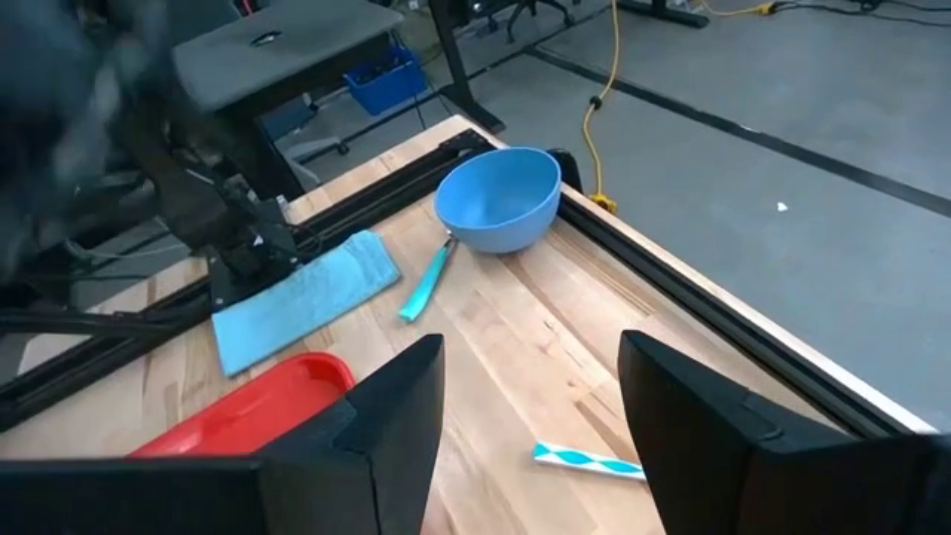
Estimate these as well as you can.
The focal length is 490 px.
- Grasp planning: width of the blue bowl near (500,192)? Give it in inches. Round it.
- 6 in
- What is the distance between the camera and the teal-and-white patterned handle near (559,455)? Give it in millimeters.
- 383 mm
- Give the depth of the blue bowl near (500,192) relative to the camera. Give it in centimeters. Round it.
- 62 cm
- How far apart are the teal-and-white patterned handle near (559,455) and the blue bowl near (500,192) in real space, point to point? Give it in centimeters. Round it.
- 35 cm
